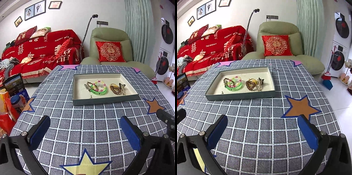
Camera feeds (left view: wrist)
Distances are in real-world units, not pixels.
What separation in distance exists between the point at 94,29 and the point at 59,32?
697 millimetres

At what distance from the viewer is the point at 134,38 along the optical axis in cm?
116.0

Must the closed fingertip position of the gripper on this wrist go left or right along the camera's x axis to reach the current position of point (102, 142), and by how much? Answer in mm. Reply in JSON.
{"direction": "right", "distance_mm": 47}

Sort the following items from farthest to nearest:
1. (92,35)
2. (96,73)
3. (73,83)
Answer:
(92,35)
(96,73)
(73,83)

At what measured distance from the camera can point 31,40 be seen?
1327 millimetres

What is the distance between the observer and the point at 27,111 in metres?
0.27

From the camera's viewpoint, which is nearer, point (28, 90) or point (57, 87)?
point (57, 87)

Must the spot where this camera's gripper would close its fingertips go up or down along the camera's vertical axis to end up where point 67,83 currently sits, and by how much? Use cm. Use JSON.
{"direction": "up", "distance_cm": 6.3}

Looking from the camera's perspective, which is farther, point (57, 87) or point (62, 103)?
point (57, 87)

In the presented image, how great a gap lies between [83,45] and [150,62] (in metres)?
1.38

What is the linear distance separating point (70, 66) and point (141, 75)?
574 millimetres

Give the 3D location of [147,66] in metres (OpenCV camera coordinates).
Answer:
(0.816, -0.291, 0.882)

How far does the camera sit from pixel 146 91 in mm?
390

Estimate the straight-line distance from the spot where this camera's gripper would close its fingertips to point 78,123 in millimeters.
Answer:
141

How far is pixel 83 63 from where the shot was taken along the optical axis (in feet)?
2.92

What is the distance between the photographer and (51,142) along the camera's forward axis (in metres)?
0.19

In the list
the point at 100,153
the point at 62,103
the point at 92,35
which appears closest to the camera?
the point at 100,153

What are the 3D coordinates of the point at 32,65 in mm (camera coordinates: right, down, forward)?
(-878, -365, 1086)

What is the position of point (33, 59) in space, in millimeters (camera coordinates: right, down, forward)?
(-1138, -606, 1421)

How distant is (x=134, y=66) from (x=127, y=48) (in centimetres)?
48.3

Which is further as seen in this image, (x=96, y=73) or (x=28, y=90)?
(x=28, y=90)

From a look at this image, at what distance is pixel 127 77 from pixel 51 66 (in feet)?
3.18

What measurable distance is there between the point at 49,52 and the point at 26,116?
1.55 m

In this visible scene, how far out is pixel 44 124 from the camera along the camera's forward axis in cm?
8.3

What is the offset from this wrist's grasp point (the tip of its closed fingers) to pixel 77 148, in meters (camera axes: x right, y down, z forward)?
(-0.021, 0.122, 0.050)

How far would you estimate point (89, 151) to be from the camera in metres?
0.17

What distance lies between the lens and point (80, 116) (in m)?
0.27
